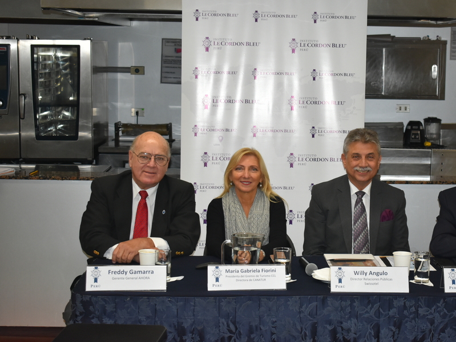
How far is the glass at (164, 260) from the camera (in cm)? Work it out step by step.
Edges: (168, 248), (167, 277)
Actual size ≈ 11.8 cm
Apparent size = √((168 - 167)² + (277 - 248)²) = 29 px
Focal length ≈ 900 px
Distance = focal length × actual size / apparent size = 900 × 11.8 / 29 = 366.2 cm
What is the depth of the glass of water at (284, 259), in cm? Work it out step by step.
Edges: (287, 247), (286, 280)
Actual size ≈ 13.5 cm
Apparent size = √((287 - 286)² + (280 - 247)²) = 33 px
Distance = focal length × actual size / apparent size = 900 × 13.5 / 33 = 368.2 cm
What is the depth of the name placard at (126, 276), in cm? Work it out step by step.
Edges: (86, 278), (166, 277)
Actual size ≈ 30.5 cm
Apparent size = √((166 - 86)² + (278 - 277)²) = 80 px
Distance = focal length × actual size / apparent size = 900 × 30.5 / 80 = 343.1 cm
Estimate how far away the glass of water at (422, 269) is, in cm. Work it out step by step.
Edges: (422, 250), (422, 283)
Actual size ≈ 12.9 cm
Apparent size = 283 - 250 = 33 px
Distance = focal length × actual size / apparent size = 900 × 12.9 / 33 = 351.8 cm
